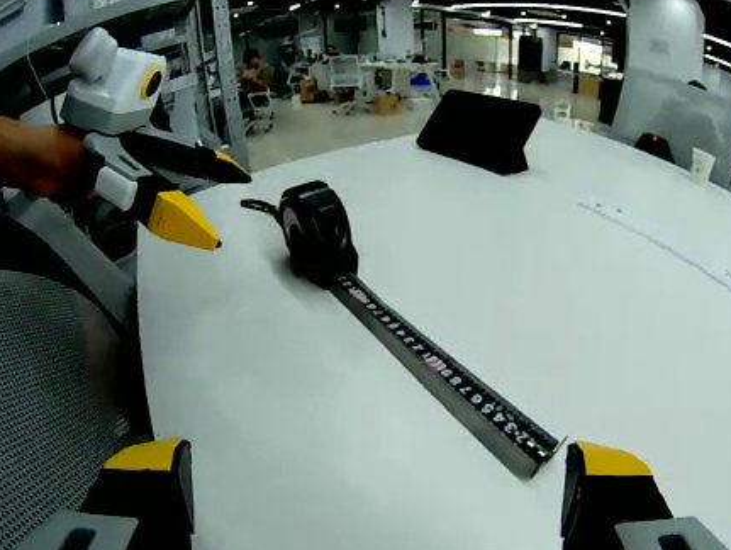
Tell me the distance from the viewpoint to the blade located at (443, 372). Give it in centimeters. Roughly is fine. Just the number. 23
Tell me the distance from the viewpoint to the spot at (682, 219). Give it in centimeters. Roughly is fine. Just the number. 43
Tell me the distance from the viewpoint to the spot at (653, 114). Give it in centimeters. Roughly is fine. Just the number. 78
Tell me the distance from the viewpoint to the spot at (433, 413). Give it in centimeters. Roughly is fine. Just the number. 22
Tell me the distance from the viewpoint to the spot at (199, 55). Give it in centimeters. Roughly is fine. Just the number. 116
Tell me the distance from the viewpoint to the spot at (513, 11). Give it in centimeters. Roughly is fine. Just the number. 431
